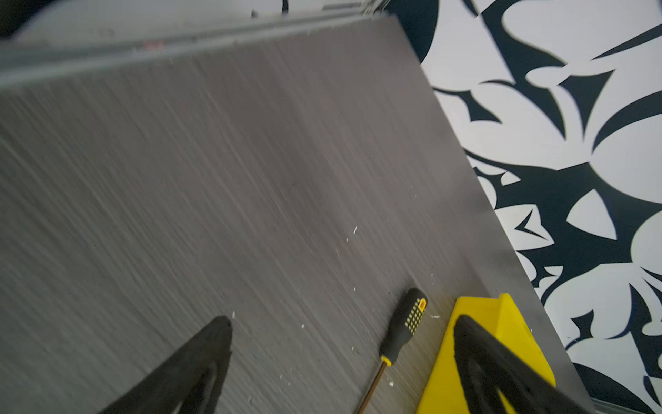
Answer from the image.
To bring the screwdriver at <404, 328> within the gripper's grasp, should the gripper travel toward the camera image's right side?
yes
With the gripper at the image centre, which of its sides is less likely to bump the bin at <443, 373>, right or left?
left
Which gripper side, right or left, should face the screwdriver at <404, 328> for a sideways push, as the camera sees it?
right
